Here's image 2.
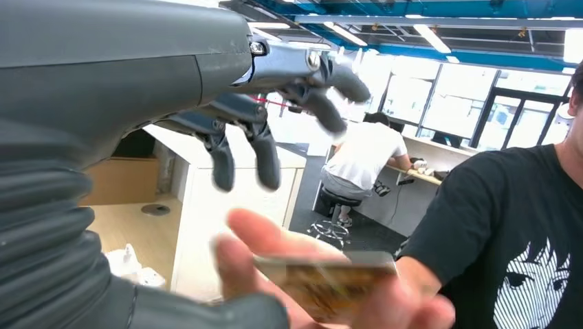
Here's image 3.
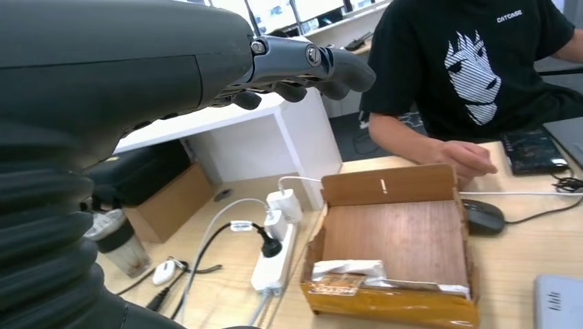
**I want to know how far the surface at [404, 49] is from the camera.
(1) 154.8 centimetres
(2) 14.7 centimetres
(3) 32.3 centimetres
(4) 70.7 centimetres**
(4) 70.7 centimetres

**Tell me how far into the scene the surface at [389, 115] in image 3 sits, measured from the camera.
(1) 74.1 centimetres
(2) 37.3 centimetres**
(1) 74.1 centimetres

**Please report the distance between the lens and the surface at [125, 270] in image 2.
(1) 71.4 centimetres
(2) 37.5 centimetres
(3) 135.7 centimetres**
(2) 37.5 centimetres

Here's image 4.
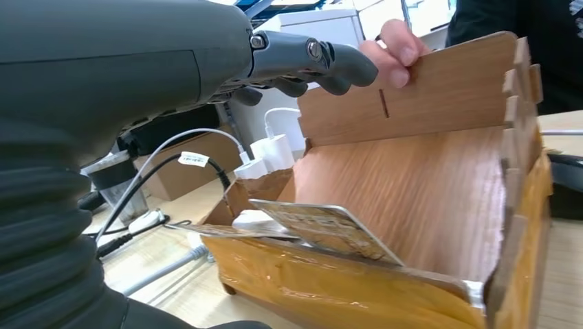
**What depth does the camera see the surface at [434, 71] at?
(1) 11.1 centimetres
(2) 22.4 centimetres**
(2) 22.4 centimetres

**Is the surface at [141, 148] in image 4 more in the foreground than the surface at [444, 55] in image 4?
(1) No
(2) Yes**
(1) No

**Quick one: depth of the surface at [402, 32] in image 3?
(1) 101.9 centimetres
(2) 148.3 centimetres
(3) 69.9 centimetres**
(3) 69.9 centimetres

